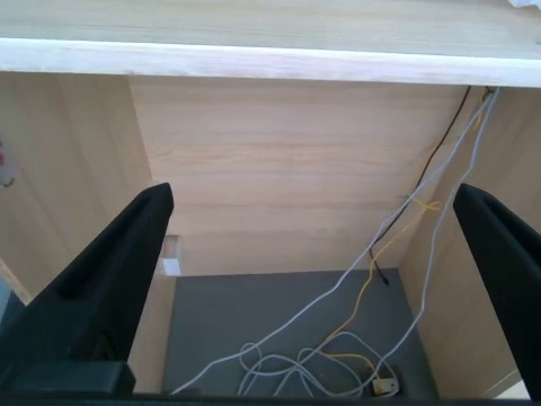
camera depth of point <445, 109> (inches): 32.5
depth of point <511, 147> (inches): 28.6
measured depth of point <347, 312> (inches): 44.3
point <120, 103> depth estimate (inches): 27.3
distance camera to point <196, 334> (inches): 42.5
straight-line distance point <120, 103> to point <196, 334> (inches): 26.5
